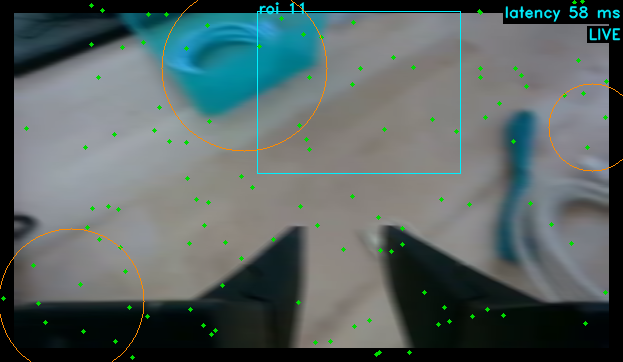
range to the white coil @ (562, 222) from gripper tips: 25 centimetres.
